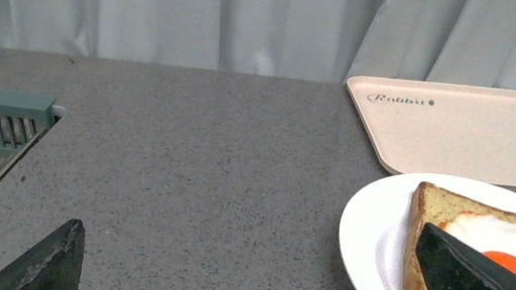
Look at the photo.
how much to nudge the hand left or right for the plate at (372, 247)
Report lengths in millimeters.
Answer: 121 to the right
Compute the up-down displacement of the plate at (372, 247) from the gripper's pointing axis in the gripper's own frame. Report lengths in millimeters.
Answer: 151 down
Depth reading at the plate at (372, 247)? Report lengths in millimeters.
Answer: 322
